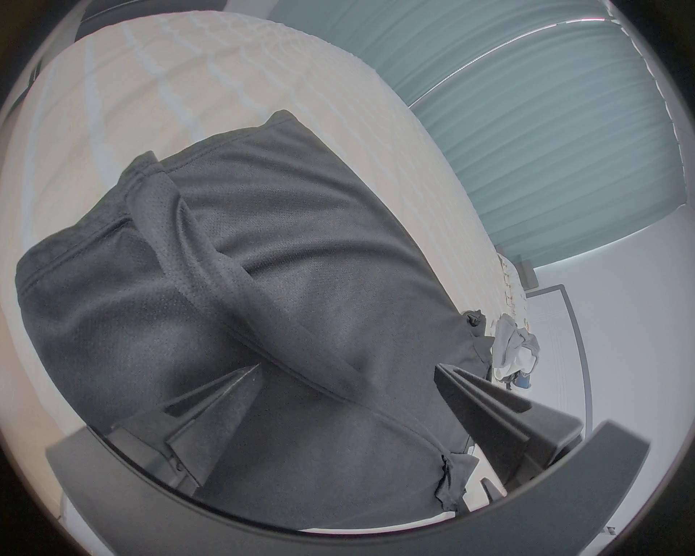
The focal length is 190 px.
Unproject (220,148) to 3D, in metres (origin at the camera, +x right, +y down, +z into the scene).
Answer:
(-0.096, -0.099, 0.109)

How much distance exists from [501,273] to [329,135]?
4.111 ft

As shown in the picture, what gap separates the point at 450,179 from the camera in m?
0.68

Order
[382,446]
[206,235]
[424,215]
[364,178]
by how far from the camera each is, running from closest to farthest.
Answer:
[206,235] < [382,446] < [364,178] < [424,215]

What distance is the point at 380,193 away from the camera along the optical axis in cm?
24.5

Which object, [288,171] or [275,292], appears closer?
[275,292]

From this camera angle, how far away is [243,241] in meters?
0.11

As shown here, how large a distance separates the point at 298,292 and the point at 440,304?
21.4cm

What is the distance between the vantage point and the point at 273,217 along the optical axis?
0.12 m

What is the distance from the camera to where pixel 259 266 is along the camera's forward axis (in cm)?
10.9

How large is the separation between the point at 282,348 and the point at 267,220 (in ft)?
0.28

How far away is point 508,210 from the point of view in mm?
1139

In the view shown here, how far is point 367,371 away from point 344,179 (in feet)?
0.61

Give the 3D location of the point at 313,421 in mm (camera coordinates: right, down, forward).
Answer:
(-22, 96, 106)

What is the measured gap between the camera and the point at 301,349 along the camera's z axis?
0.362 feet

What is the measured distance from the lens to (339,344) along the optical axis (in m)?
0.13

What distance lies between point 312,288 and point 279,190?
0.267 feet

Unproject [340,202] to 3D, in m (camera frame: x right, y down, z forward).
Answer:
(-0.006, -0.073, 0.176)

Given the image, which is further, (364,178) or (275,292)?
(364,178)

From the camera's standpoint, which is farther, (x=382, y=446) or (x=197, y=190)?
(x=382, y=446)

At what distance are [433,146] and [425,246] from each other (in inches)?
30.26

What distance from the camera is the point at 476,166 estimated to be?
3.505 feet

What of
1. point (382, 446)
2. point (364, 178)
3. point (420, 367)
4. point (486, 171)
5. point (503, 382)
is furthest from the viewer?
point (486, 171)
